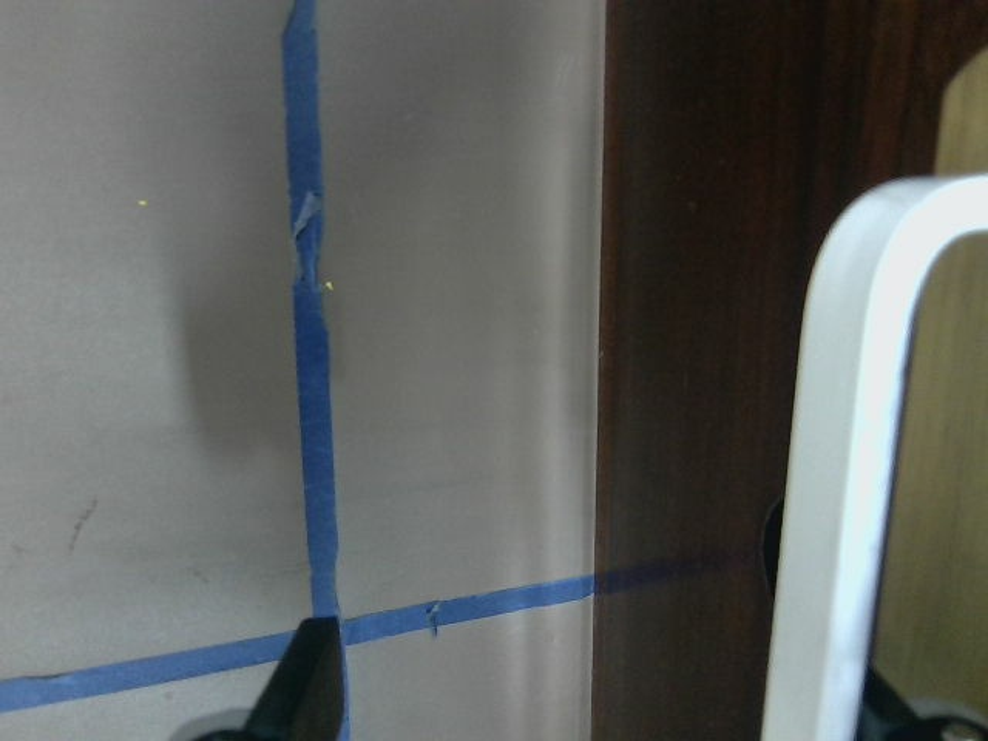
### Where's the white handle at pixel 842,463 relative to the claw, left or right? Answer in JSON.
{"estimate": "right"}

